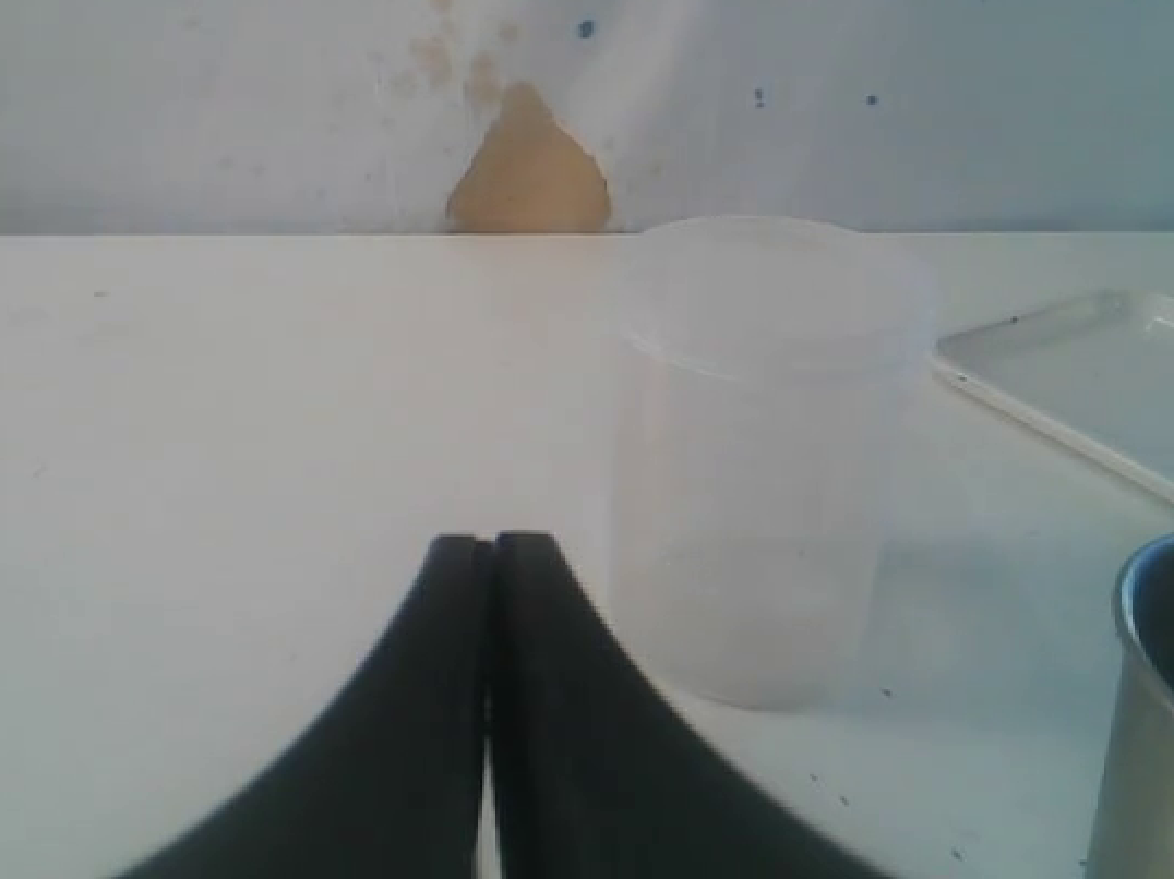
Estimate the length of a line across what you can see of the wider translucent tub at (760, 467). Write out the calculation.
Actual size ≈ 14.5 cm
Edges: (757, 708), (781, 218)
Size in the image = √((781 − 757)² + (708 − 218)²) = 491 px
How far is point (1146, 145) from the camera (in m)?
0.623
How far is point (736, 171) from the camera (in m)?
0.625
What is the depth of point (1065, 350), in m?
0.517
